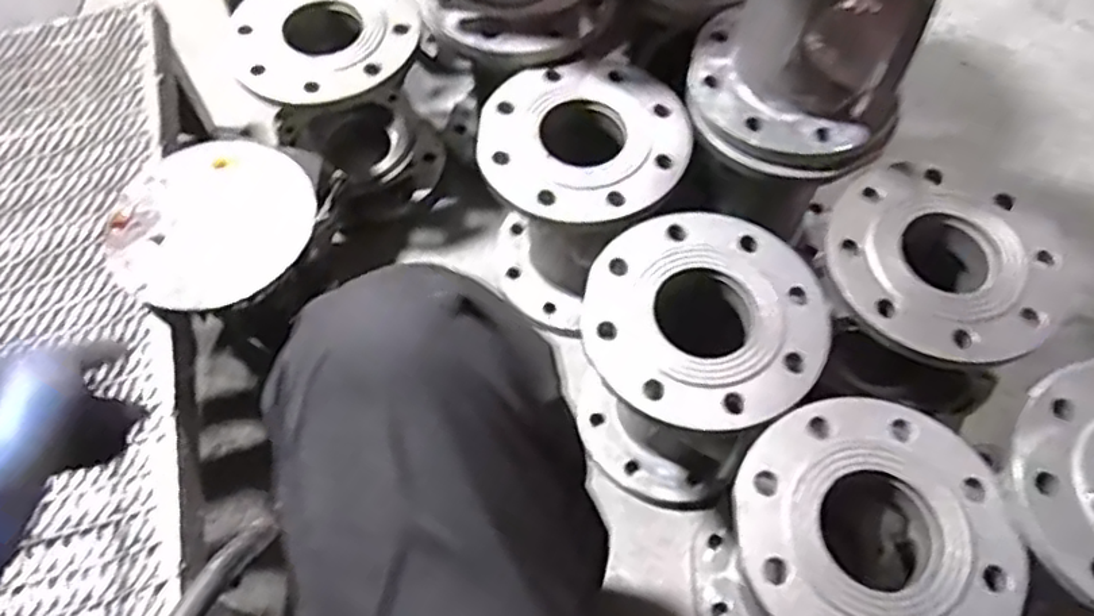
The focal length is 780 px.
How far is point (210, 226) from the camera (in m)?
0.650
